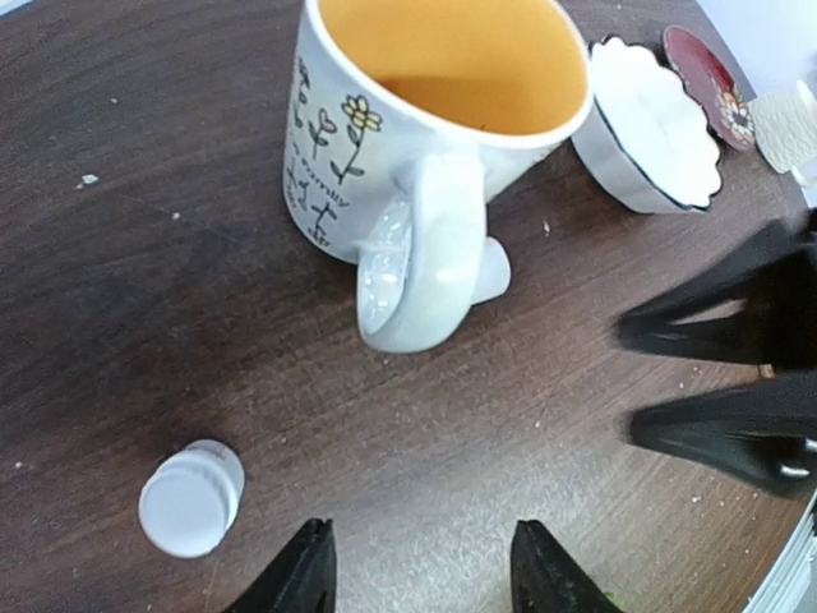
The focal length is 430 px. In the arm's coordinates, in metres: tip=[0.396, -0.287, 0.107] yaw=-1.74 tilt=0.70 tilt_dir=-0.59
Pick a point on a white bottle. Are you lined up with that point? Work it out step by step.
White bottle: pixel (188, 501)
Where the gripper would land, going straight down: (353, 477)
Error right in the picture ~ -0.063 m
Error up in the picture ~ 0.000 m
Picture right, in the arm's axes = (cos(yaw), sin(yaw)) = (cos(-1.74), sin(-1.74)) = (-0.168, -0.986)
Picture up, in the arm's axes = (-sin(yaw), cos(yaw)) = (0.986, -0.168)
Move = error right * picture right + error up * picture up = -0.063 * (-0.168, -0.986) + 0.000 * (0.986, -0.168) = (0.011, 0.062) m
Target = tip + move = (0.396, -0.287) + (0.011, 0.062) = (0.407, -0.225) m
Distance to move = sqrt(0.011**2 + 0.062**2) = 0.063 m
Lined up (within 0.02 m)? 0.063 >= 0.02, so no
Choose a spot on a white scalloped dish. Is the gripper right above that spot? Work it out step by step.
White scalloped dish: pixel (645, 143)
Where the gripper would land, going straight down: (353, 477)
Error right in the picture ~ 0.207 m
Error up in the picture ~ 0.222 m
Picture right, in the arm's axes = (cos(yaw), sin(yaw)) = (cos(-1.74), sin(-1.74)) = (-0.168, -0.986)
Picture up, in the arm's axes = (-sin(yaw), cos(yaw)) = (0.986, -0.168)
Move = error right * picture right + error up * picture up = 0.207 * (-0.168, -0.986) + 0.222 * (0.986, -0.168) = (0.184, -0.241) m
Target = tip + move = (0.396, -0.287) + (0.184, -0.241) = (0.580, -0.528) m
Distance to move = sqrt(0.184**2 + (-0.241)**2) = 0.303 m
Lined up (within 0.02 m)? 0.303 >= 0.02, so no
